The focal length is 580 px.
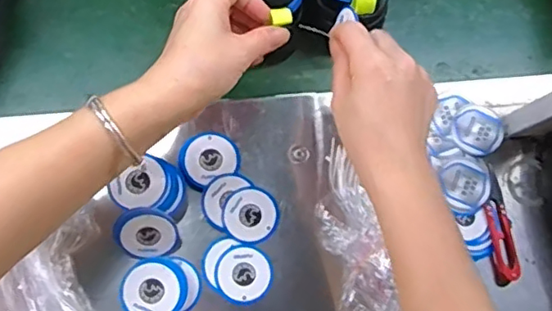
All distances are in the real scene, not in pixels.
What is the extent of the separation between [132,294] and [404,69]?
0.275 meters

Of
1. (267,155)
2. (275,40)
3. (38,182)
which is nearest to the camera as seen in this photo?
(38,182)

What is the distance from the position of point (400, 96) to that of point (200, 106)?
0.140 meters

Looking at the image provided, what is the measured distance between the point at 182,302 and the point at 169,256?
4.2cm

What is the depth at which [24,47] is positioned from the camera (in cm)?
54.4

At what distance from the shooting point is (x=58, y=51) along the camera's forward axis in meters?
0.548

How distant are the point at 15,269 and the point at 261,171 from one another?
21.6cm

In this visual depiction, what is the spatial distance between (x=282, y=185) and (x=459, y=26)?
25.6 centimetres

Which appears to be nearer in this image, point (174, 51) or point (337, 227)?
point (174, 51)

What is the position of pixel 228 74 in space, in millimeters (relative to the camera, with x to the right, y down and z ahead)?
(-34, -58, 412)

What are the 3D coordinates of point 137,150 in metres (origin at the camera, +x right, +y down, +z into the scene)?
(-0.098, -0.004, 0.405)

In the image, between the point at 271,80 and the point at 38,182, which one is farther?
the point at 271,80

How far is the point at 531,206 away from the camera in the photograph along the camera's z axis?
0.549 metres

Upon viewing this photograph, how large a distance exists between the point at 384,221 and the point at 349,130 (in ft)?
0.227

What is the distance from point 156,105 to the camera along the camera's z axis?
39.3 cm

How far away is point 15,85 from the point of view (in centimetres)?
53.8

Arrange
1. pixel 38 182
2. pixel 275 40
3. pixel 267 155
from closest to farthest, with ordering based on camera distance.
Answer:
pixel 38 182 < pixel 275 40 < pixel 267 155

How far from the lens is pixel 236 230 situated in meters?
0.496

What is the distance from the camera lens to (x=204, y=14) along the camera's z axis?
0.406 m

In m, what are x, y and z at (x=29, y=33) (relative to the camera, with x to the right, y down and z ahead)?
(-0.234, -0.116, 0.548)

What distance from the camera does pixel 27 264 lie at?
455 mm

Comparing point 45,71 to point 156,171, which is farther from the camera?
point 45,71

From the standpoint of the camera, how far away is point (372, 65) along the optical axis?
39.5 centimetres
